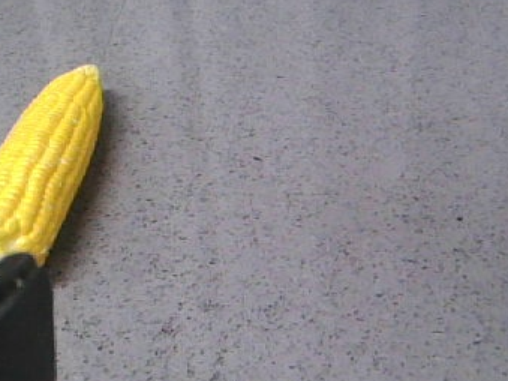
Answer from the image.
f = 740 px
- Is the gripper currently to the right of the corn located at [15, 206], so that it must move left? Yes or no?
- yes
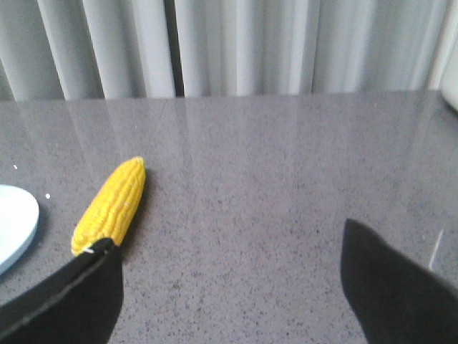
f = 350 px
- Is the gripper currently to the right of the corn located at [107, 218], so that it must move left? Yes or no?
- yes
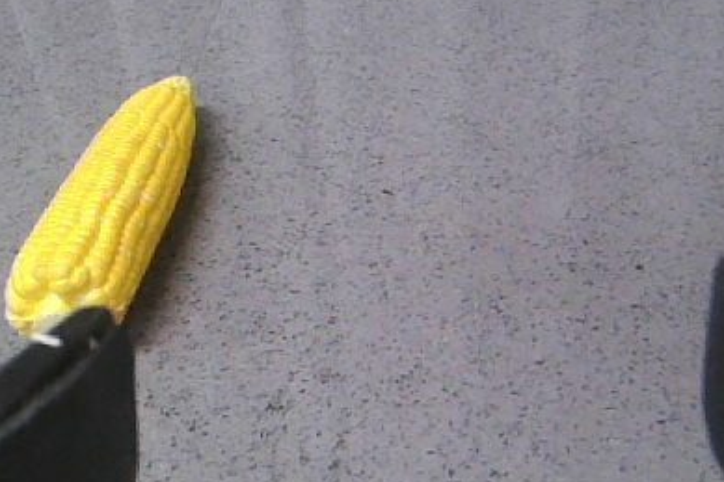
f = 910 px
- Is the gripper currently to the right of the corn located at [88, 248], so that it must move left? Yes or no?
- yes
